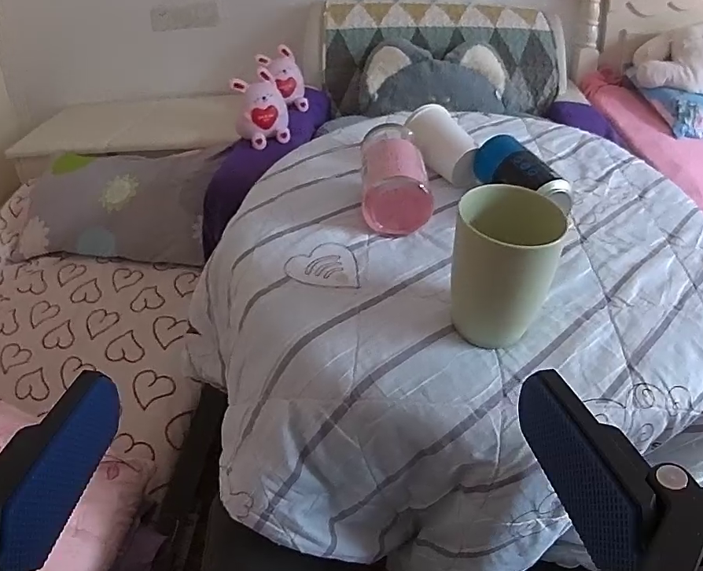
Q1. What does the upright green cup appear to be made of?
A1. Plastic

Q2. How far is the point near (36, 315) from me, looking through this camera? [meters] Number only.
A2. 0.996

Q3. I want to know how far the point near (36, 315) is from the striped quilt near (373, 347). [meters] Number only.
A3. 1.001

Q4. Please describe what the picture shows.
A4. A gripper faces a quilt-covered surface in a bedroom, on which a green cup stands near several containers lying on their sides, with plush toys and pillows in the background.

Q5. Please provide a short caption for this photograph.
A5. Drink containers on a striped quilt

